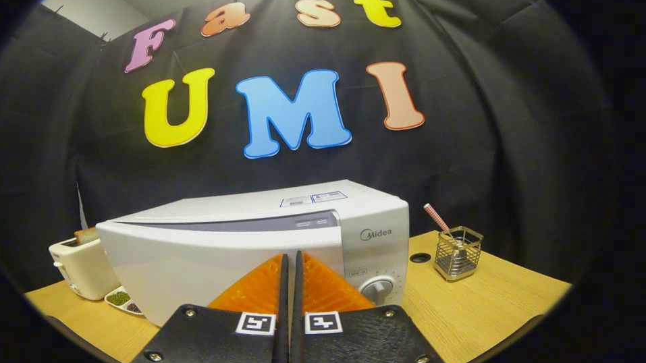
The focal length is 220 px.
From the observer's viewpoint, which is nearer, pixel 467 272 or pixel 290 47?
pixel 467 272

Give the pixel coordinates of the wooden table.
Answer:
(485,308)

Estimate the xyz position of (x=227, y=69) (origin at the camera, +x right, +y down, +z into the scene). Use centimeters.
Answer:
(-32.1, -44.5, 62.3)

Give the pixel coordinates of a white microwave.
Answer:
(262, 240)

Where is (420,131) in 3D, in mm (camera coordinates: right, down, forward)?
(335, -185, 685)

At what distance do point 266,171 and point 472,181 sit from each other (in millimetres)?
706

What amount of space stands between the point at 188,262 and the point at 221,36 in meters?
0.91

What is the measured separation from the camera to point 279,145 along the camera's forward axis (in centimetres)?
64.9

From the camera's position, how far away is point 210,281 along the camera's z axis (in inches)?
6.31

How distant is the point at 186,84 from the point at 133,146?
13.35 inches

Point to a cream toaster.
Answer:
(80,267)

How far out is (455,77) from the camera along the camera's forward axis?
653mm

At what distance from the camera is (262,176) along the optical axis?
0.65 m

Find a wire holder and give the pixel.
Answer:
(457, 254)

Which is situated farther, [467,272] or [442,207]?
[442,207]

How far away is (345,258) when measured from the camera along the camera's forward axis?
21.3 cm

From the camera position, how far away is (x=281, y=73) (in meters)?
0.64

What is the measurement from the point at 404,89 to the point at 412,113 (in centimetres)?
10.3

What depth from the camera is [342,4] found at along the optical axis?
2.164ft

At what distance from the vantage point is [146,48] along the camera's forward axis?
568 millimetres

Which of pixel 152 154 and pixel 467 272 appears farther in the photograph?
pixel 152 154
